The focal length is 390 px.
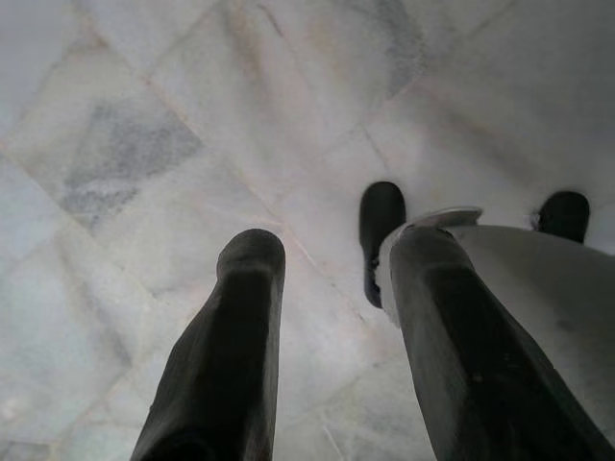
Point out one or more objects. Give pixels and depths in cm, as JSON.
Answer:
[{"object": "pale tiled floor", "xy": [145, 145], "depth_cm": 60.2}]

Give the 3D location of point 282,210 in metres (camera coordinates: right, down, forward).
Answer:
(-0.043, -0.030, 0.606)

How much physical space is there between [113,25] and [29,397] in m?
0.65

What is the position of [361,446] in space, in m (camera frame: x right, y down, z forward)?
(0.086, 0.364, 0.655)

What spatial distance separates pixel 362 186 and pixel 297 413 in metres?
0.39

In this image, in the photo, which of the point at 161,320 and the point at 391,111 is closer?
the point at 391,111

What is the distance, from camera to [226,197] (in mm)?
608

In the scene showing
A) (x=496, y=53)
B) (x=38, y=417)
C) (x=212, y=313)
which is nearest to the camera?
(x=212, y=313)

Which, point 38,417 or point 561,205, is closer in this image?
point 561,205

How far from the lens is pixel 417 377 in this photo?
3.22 inches

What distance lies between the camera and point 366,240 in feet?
1.92

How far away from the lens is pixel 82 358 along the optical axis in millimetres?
671

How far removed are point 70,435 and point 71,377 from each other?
4.51 inches

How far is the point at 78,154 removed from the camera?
611mm

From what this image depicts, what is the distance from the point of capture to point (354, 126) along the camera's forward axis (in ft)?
1.89

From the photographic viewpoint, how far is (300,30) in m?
0.56

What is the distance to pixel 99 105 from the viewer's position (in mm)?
595

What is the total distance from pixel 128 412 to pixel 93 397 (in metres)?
0.07
